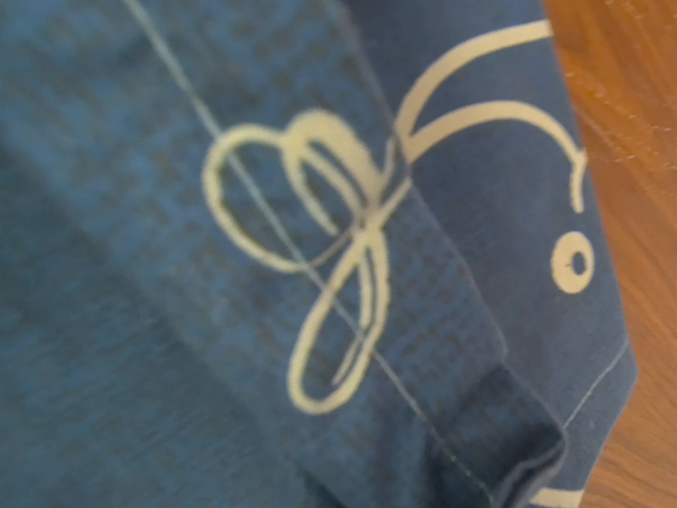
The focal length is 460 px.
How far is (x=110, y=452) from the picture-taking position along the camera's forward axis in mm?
108

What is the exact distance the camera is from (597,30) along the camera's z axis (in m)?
0.181

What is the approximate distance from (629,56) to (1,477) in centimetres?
23.9

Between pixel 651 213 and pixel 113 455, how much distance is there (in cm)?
22.2

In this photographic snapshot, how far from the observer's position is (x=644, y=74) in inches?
7.55

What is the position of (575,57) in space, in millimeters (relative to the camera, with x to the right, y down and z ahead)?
(94, -73, 177)

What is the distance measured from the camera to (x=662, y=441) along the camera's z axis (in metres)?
0.213

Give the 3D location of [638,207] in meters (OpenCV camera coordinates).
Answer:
(0.139, -0.022, 0.194)

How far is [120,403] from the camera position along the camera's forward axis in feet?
0.347

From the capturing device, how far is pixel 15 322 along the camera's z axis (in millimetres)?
95

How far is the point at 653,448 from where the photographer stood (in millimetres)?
210

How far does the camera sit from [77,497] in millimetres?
108

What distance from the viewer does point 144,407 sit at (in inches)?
4.27

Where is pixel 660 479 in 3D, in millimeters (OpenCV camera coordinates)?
(177, 116, 213)
